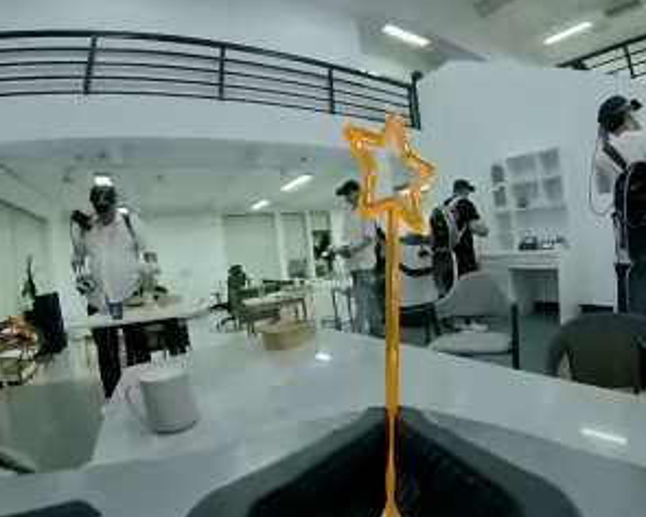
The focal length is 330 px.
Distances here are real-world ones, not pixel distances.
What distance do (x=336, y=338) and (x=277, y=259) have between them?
5677mm

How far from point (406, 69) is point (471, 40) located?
1.666 meters

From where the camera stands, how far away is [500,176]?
11.903 ft

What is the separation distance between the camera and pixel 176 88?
139.07 inches

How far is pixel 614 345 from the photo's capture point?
82.6 centimetres

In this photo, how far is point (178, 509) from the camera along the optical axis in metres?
0.321

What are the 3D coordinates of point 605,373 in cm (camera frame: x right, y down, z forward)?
(92.3, 40.3, 82.1)

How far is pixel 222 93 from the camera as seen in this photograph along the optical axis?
3.705 m

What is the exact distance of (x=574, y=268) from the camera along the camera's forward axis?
2910 mm

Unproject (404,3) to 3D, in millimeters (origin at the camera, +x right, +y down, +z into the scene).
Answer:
(1232, -4482, 4759)

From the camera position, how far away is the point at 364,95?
15.212 feet

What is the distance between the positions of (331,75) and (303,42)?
654 mm

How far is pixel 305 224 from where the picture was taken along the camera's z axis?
665.4 cm

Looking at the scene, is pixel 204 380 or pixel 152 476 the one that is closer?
pixel 152 476

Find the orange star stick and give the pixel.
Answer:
(393, 323)

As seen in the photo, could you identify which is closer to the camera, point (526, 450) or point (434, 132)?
point (526, 450)

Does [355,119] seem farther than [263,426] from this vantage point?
Yes

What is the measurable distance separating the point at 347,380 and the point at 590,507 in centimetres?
49.7
